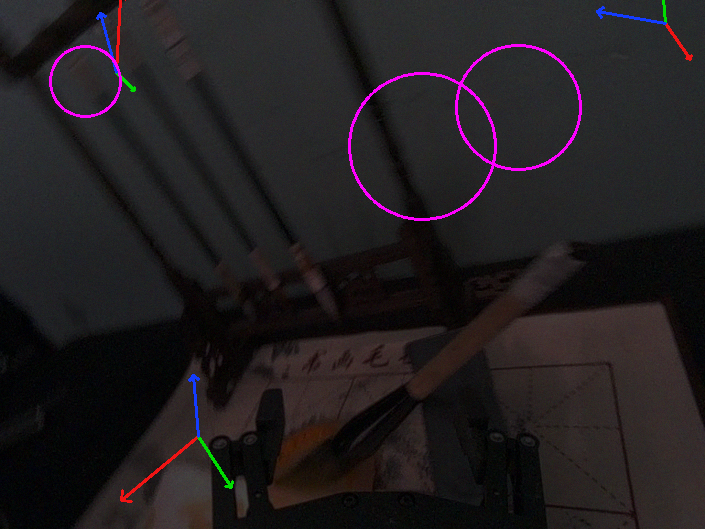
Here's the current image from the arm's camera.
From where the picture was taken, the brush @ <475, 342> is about 22.0 cm away.
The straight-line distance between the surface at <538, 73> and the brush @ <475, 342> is 23.3 cm.
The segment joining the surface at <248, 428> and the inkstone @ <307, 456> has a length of 13.5 cm.
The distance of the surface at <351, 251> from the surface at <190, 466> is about 26.9 cm.
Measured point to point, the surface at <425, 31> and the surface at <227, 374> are 36.8 cm apart.
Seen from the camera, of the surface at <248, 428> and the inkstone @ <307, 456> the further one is the surface at <248, 428>.
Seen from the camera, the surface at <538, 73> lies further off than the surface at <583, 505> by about 10.4 cm.
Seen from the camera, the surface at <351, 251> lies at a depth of 50.1 cm.
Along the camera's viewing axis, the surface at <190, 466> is 38.0 cm out.
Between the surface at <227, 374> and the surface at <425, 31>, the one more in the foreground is the surface at <425, 31>.
